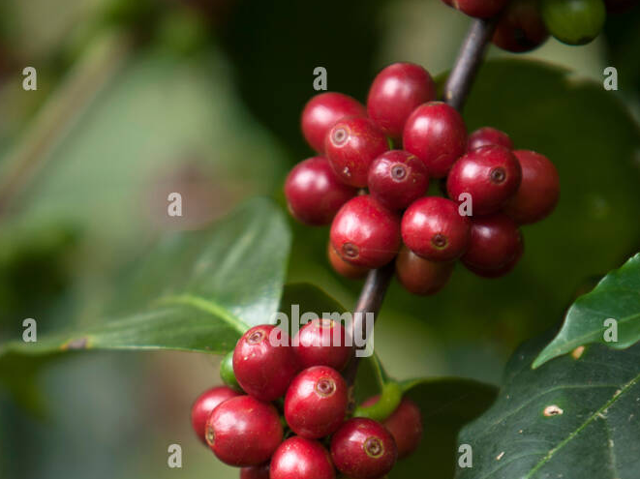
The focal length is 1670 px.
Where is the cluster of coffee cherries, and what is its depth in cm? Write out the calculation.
Location: (401, 179)
Opposite edges: (309, 144), (543, 217)
Span in the image = √((543 - 309)² + (217 - 144)²) = 245 px
True span ≈ 4.6 cm
Distance from the camera = focal length × true span / span in the image = 1670 × 4.6 / 245 = 31.4 cm
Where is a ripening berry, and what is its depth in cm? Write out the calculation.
Location: (436, 135)
Opposite edges: (430, 101), (441, 177)
Span in the image = √((441 - 430)² + (177 - 101)²) = 77 px
True span ≈ 1.4 cm
Distance from the camera = focal length × true span / span in the image = 1670 × 1.4 / 77 = 30.4 cm
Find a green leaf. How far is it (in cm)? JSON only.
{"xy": [174, 299], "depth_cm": 36.5}
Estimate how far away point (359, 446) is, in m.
0.298
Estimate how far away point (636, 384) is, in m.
0.308
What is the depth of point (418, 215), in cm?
30.5
